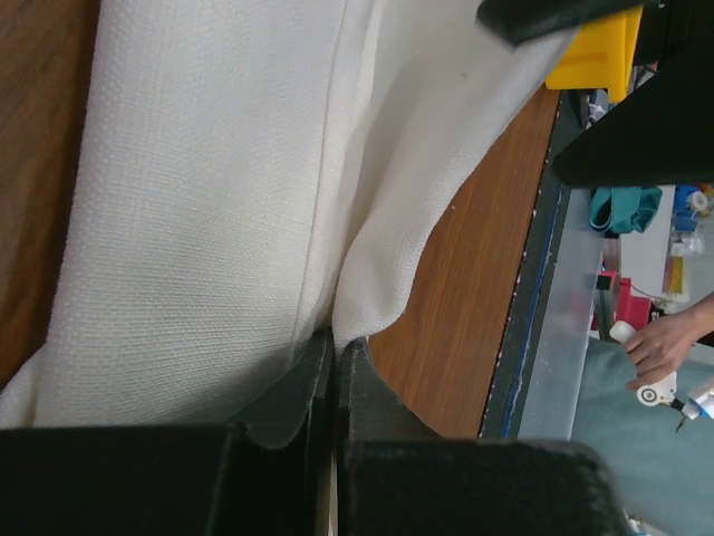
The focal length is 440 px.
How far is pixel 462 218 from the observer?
0.253 m

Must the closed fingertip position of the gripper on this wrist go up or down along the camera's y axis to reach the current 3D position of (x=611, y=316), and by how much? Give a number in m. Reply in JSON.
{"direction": "down", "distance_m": 0.078}

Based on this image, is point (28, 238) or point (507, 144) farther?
point (507, 144)

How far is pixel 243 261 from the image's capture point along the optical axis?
113 millimetres

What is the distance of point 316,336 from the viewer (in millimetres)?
135

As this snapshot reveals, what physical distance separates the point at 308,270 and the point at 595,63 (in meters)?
0.318

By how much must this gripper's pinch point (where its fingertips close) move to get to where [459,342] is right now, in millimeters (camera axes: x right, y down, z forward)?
(68, 20, 127)

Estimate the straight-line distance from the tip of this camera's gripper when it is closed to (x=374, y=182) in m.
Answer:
0.056

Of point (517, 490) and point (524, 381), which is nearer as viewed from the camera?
point (517, 490)

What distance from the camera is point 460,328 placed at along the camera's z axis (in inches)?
10.71

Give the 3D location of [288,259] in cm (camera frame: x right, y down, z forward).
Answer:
(-2.2, -0.3, 12.6)

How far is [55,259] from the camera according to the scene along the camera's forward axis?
84 millimetres

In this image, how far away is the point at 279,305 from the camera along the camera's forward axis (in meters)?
0.125

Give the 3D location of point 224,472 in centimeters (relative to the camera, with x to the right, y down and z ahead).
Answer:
(-1.1, 1.6, 3.5)

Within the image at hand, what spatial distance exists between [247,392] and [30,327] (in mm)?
53

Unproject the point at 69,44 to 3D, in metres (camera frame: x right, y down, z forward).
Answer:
(-0.056, -0.043, 0.081)

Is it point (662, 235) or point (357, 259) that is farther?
point (662, 235)

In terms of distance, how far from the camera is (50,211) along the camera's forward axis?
82mm

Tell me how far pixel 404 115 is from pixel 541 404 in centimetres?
45.7

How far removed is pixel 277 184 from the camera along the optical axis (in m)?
0.120

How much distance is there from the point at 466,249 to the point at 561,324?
0.360 m

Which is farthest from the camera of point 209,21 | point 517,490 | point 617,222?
point 617,222

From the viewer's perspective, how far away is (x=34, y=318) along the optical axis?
0.268 feet

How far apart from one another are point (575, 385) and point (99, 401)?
2.641 feet

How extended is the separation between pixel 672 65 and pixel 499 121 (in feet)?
0.207

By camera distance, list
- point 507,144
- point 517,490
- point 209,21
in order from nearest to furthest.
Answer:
1. point 517,490
2. point 209,21
3. point 507,144

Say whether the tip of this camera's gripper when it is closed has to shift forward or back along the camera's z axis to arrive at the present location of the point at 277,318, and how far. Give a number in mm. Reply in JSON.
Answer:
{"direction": "back", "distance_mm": 24}
